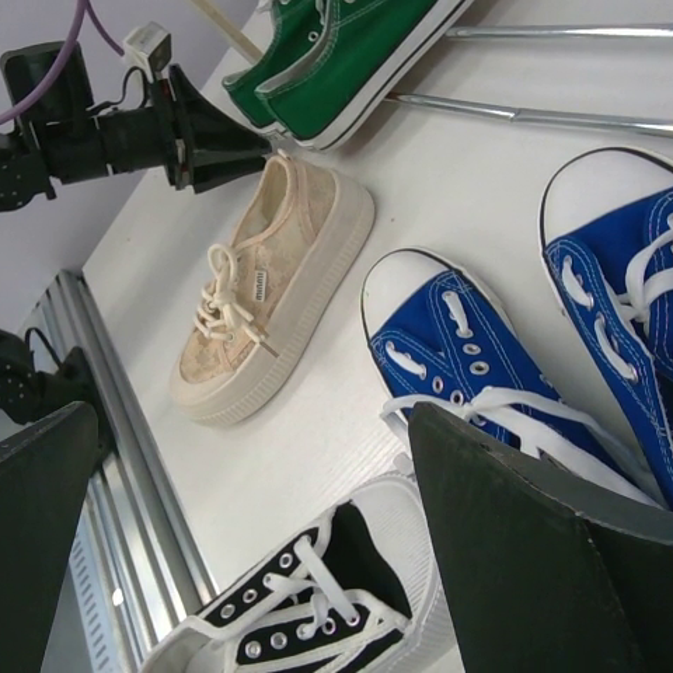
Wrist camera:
Question: Would someone who claims the blue sneaker near <624, 223> lies left of the image centre be mistaken?
A: yes
B: no
Answer: A

Question: In a re-render with exponential distance fog, which would show stronger contrast, the beige sneaker near <303, 230> or the blue sneaker near <624, 223>?
A: the beige sneaker
B: the blue sneaker
Answer: B

Question: If a robot mixed up left and right and fetched what it thought was the left one of the green sneaker near <372, 41> and the blue sneaker near <624, 223> in this image, which would it bring, the blue sneaker near <624, 223> or the green sneaker near <372, 41>?
A: the blue sneaker
B: the green sneaker
Answer: A

Question: Which side of the photo, bottom or top, should a crop start from so that the green sneaker near <372, 41> disappears before the beige sneaker near <303, 230>?
A: top
B: bottom
Answer: A

Question: If the robot's rightward approach in the camera view was meant to end in line with the green sneaker near <372, 41>, which error did it make, overshot or stopped short?
A: stopped short
B: overshot
Answer: A

